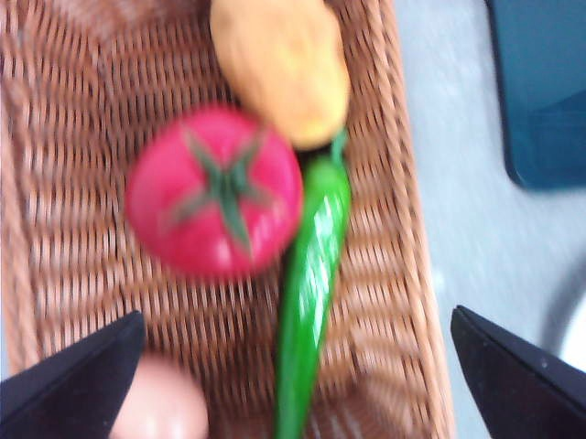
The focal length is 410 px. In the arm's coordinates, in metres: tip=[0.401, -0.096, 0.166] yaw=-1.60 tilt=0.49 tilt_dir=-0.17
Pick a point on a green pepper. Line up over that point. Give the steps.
Green pepper: pixel (311, 274)
Going straight down, the gripper lands at: (288, 298)
Gap right in the picture ≈ 0.013 m
Gap up in the picture ≈ 0.013 m
Picture right, in the arm's axes = (cos(yaw), sin(yaw)) = (cos(-1.60), sin(-1.60)) = (-0.029, -1.000)
Picture up, in the arm's axes = (-sin(yaw), cos(yaw)) = (1.000, -0.029)
Move = gap right * picture right + gap up * picture up = 0.013 * (-0.029, -1.000) + 0.013 * (1.000, -0.029) = (0.013, -0.013) m
Target = tip + move = (0.401, -0.096) + (0.013, -0.013) = (0.414, -0.109) m
Length of the move = sqrt(0.013^2 + (-0.013)^2) = 0.018 m
Lined up to begin with (within 0.02 m)? 0.018 < 0.02, so yes
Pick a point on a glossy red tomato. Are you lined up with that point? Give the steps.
Glossy red tomato: pixel (215, 189)
Going straight down, the gripper lands at: (288, 298)
Gap right in the picture ≈ -0.033 m
Gap up in the picture ≈ 0.051 m
Picture right, in the arm's axes = (cos(yaw), sin(yaw)) = (cos(-1.60), sin(-1.60)) = (-0.029, -1.000)
Picture up, in the arm's axes = (-sin(yaw), cos(yaw)) = (1.000, -0.029)
Move = gap right * picture right + gap up * picture up = -0.033 * (-0.029, -1.000) + 0.051 * (1.000, -0.029) = (0.052, 0.032) m
Target = tip + move = (0.401, -0.096) + (0.052, 0.032) = (0.453, -0.064) m
Length of the move = sqrt(0.052^2 + 0.032^2) = 0.061 m
Lined up (within 0.02 m)? 0.061 >= 0.02, so no
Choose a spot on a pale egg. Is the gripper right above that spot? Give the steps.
Pale egg: pixel (160, 402)
Going straight down, the gripper lands at: (288, 298)
Gap right in the picture ≈ -0.064 m
Gap up in the picture ≈ -0.049 m
Picture right, in the arm's axes = (cos(yaw), sin(yaw)) = (cos(-1.60), sin(-1.60)) = (-0.029, -1.000)
Picture up, in the arm's axes = (-sin(yaw), cos(yaw)) = (1.000, -0.029)
Move = gap right * picture right + gap up * picture up = -0.064 * (-0.029, -1.000) + (-0.049) * (1.000, -0.029) = (-0.047, 0.065) m
Target = tip + move = (0.401, -0.096) + (-0.047, 0.065) = (0.354, -0.031) m
Length of the move = sqrt((-0.047)^2 + 0.065^2) = 0.080 m
Lined up (within 0.02 m)? 0.080 >= 0.02, so no
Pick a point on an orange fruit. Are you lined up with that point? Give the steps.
Orange fruit: pixel (279, 65)
Going straight down, the gripper lands at: (288, 298)
Gap right in the picture ≈ -0.004 m
Gap up in the picture ≈ 0.113 m
Picture right, in the arm's axes = (cos(yaw), sin(yaw)) = (cos(-1.60), sin(-1.60)) = (-0.029, -1.000)
Picture up, in the arm's axes = (-sin(yaw), cos(yaw)) = (1.000, -0.029)
Move = gap right * picture right + gap up * picture up = -0.004 * (-0.029, -1.000) + 0.113 * (1.000, -0.029) = (0.113, 0.001) m
Target = tip + move = (0.401, -0.096) + (0.113, 0.001) = (0.514, -0.095) m
Length of the move = sqrt(0.113^2 + 0.001^2) = 0.113 m
Lined up (within 0.02 m)? 0.113 >= 0.02, so no
